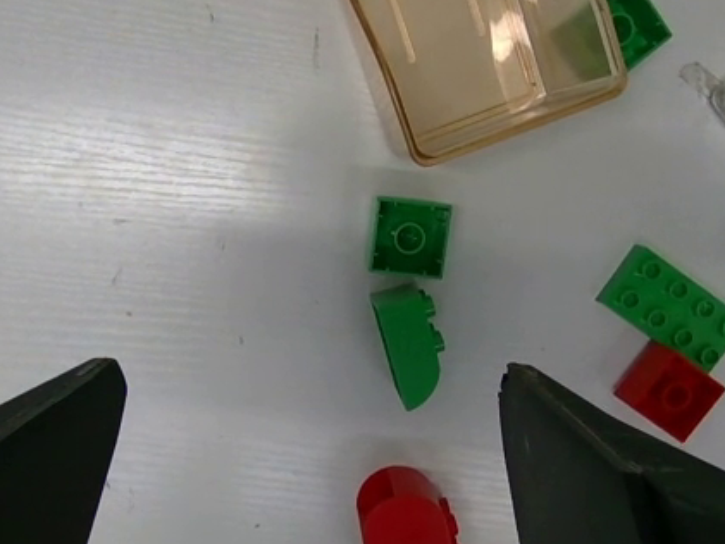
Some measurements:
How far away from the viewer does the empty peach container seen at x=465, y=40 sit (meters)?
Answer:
About 0.296 m from the camera.
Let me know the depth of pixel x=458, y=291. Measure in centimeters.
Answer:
Depth: 31.2 cm.
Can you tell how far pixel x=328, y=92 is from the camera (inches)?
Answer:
About 11.6 in.
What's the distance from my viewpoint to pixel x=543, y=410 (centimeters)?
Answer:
About 11.4 cm from the camera.
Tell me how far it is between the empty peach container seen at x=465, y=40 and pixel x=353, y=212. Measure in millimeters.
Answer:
Roughly 87 mm in a straight line.
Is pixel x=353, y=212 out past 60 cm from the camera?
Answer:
no
